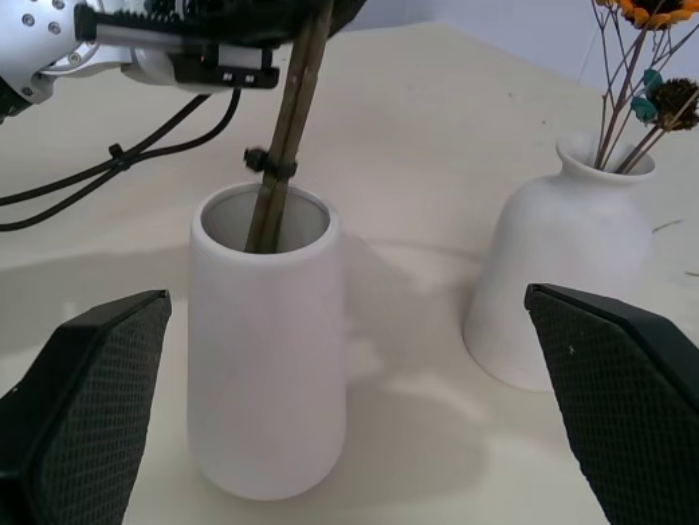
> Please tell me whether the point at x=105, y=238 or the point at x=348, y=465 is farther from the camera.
point at x=105, y=238
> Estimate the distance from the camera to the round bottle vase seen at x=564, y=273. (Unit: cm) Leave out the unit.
26.2
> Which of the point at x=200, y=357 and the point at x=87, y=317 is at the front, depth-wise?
point at x=87, y=317
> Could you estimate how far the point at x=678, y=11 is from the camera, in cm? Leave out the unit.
22.8
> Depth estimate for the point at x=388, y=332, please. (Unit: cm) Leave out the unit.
33.1
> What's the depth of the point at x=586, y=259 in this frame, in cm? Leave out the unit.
25.5
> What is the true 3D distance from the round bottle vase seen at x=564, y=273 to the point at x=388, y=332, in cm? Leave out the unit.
11.2
